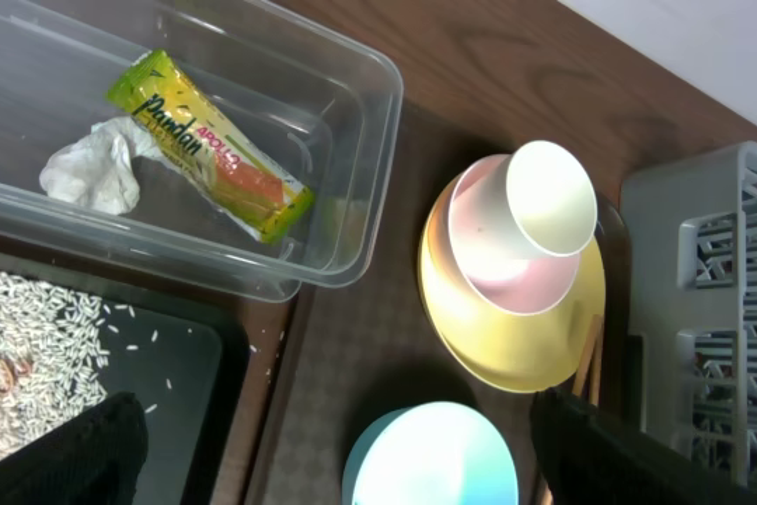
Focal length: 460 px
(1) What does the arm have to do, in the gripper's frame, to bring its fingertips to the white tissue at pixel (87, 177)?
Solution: Left: 5.3 inches, up: 0.0 inches, forward: 6.6 inches.
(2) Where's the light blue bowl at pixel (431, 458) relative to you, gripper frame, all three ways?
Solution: Right: 2.6 inches, down: 7.8 inches, forward: 6.0 inches.
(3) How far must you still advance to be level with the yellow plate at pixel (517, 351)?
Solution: 8.9 inches.
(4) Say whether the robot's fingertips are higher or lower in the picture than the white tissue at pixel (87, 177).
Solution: Lower.
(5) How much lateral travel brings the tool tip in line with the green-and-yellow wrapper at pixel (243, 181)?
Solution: Left: 2.4 inches.
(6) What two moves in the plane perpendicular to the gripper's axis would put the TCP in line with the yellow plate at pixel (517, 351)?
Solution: Right: 5.8 inches, down: 6.3 inches.
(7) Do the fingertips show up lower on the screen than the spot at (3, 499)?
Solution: No.
